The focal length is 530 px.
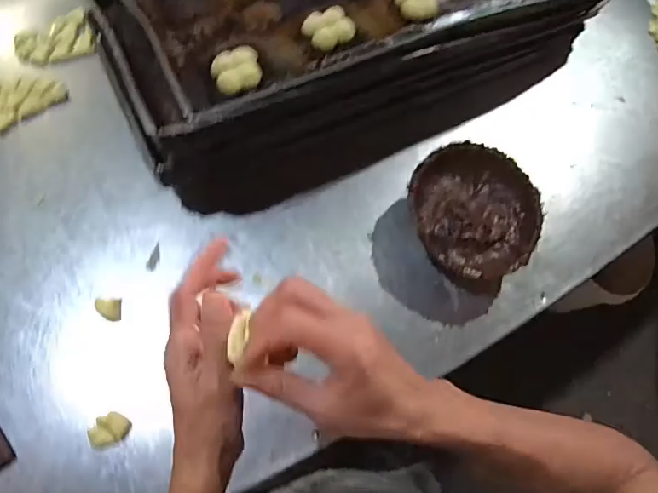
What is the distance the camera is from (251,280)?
2.446ft

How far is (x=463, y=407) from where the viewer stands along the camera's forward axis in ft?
1.132

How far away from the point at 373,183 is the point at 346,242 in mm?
120

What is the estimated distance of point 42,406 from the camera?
64.9 centimetres

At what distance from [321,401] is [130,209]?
55.1 centimetres

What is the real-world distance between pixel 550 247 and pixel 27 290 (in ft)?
2.721

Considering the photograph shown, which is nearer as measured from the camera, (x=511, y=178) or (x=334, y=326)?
(x=334, y=326)

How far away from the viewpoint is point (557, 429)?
0.366 m

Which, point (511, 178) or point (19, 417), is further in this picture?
point (511, 178)

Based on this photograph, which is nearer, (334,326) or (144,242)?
(334,326)

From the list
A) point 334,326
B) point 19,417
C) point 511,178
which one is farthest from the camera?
point 511,178

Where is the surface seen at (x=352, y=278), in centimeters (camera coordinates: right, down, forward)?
(3.3, 4.6, 75.6)

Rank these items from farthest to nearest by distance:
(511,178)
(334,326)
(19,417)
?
(511,178)
(19,417)
(334,326)

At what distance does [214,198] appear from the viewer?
2.461 feet

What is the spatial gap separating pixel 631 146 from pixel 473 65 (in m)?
0.369

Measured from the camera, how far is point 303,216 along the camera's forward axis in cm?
79.1

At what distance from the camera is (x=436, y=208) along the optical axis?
2.543ft

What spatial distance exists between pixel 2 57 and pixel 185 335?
875mm

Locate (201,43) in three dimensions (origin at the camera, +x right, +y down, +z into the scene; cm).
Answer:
(-18.2, -30.0, 71.1)

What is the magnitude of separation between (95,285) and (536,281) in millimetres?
676

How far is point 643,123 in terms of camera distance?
0.909 m

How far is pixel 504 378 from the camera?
1717 mm

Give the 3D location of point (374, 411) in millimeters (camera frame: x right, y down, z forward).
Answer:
(29, 102, 314)
